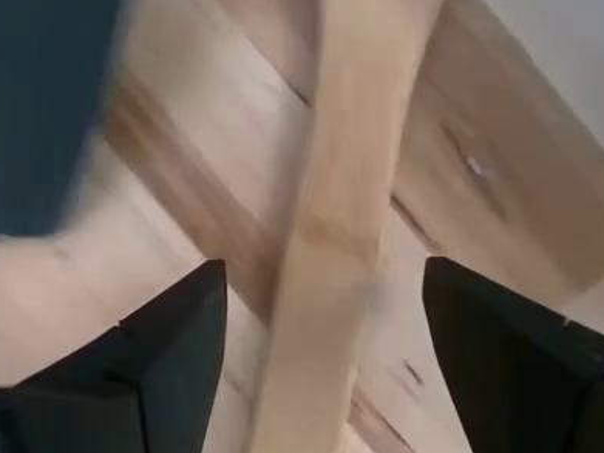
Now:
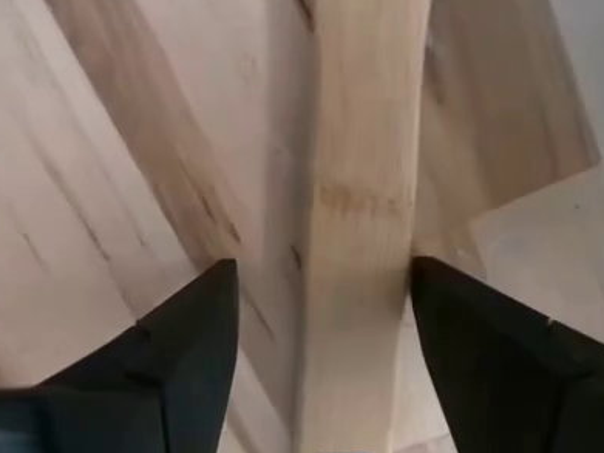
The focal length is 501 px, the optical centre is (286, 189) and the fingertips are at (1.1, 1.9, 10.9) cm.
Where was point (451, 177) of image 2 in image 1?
[531, 274]
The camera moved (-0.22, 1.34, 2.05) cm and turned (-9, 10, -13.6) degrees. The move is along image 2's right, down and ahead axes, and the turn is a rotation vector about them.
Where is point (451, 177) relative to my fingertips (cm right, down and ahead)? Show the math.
Same point in image 1: (531, 274)
Lens distortion: small
Corrected for the turn = (531, 274) rotated by (9, -10, 13.6) degrees = (412, 233)
Shift in y = 233 - 177 = 56 px
Pixels from centre = 233 - 189 = 44 px
Depth = (focal length * move down - pixels from centre * move ahead) / shift = (501 * 1.34 - 44 * 2.05) / 56 = (671.34 - 90.2) / 56 = 581.14 / 56 = 10.4 cm
Right of the camera = (x - centre x) * depth / focal length = (451 - 286) * 10.4 / 501 = 3.4 cm
Down from the camera = (y - centre y) * depth / focal length = (177 - 189) * 10.4 / 501 = -0.2 cm
Offset = (right, down, depth) - fingertips = (3.4, -0.2, 10.4) - (1.1, 1.9, 10.9) = (2.3, -2.1, -0.5) cm
Between the fingers? no
